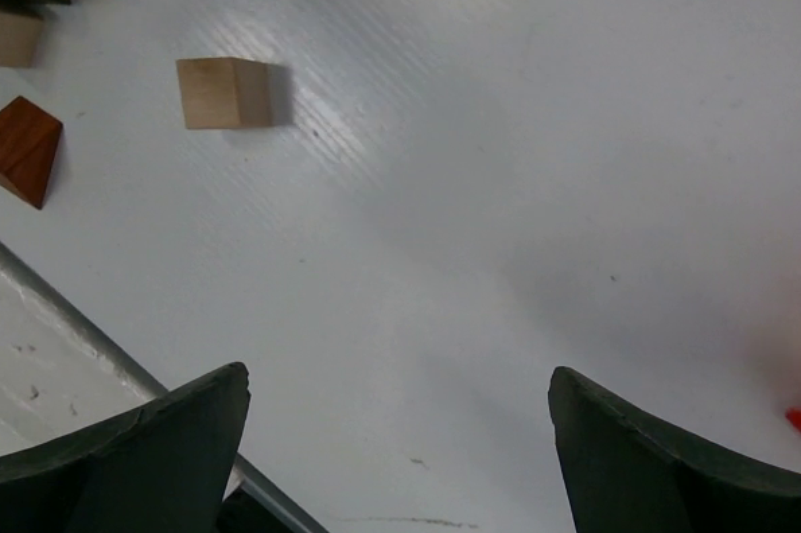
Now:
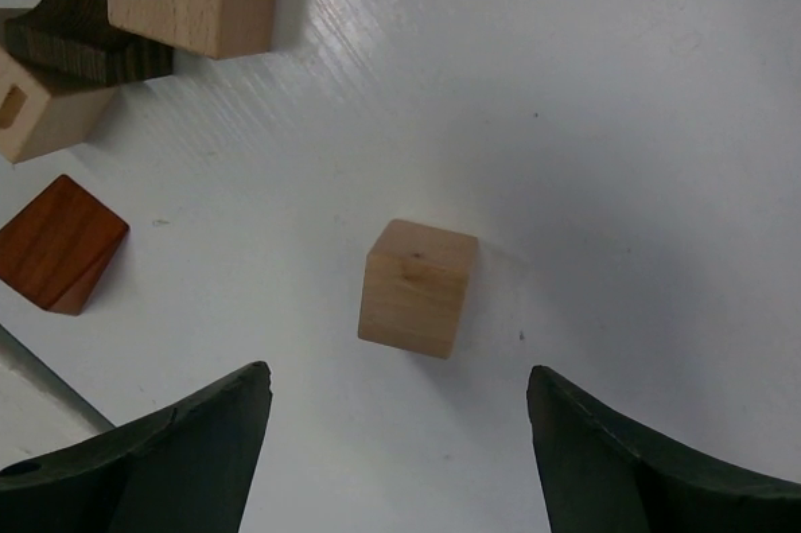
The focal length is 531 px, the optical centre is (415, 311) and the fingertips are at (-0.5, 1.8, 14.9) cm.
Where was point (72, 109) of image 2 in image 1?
[11, 29]
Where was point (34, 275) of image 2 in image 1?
out of view
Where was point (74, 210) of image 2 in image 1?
[26, 115]
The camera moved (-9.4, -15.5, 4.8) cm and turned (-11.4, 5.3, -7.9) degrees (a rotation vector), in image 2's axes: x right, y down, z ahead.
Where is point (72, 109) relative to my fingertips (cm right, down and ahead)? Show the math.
In image 1: (11, 29)
Lens distortion: small
With the camera's turn undone = (11, 29) rotated by (11.4, -5.3, 7.9) degrees = (-87, -234)
Disparity in y = -234 - 109 = -343 px
Pixels from centre = -234 - 311 = -545 px
Depth = (focal length × move down - pixels from centre × move ahead) / disparity = (531 × (-15.5) - (-545) × 4.8) / (-343) = (-8230.5 - (-2616)) / (-343) = -5614.5 / (-343) = 16.4 cm
Right of the camera ≈ -10.8 cm
Down from the camera ≈ -6.3 cm
From the fingertips = (right, down, depth) - fingertips = (-10.8, -6.3, 16.4) - (-0.5, 1.8, 14.9) = (-10.3, -8.1, 1.5) cm
Would closing now pinch that exact spot? no
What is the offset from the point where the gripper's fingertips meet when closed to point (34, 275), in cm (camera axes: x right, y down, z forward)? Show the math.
In image 1: out of view, so can't triangulate
Estimated depth ≈ 18.5 cm
Right of the camera ≈ -13.5 cm
Down from the camera ≈ -1.3 cm
From the fingertips = (right, down, depth) - fingertips = (-13.5, -1.3, 18.5) - (-0.5, 1.8, 14.9) = (-13.0, -3.1, 3.6) cm
Would closing now pinch that exact spot? no
